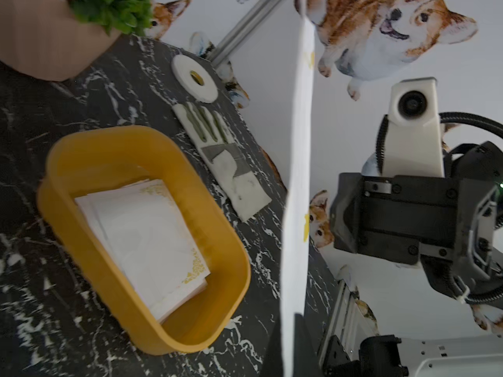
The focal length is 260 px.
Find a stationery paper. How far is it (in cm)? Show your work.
Pixel: (134, 217)
Opposite edges: (117, 189), (183, 302)
Apparent size = √((183 - 117)² + (302 - 189)²) = 131 px
Physical size ≈ 14.8 cm
Depth = focal length × physical size / apparent size = 260 × 14.8 / 131 = 29.4 cm
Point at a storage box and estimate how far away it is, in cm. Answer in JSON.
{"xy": [97, 160], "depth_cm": 30.4}
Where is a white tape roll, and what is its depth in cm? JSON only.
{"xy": [191, 74], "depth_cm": 61.1}
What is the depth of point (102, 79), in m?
0.396
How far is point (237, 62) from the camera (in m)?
0.768
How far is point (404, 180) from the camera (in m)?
0.210
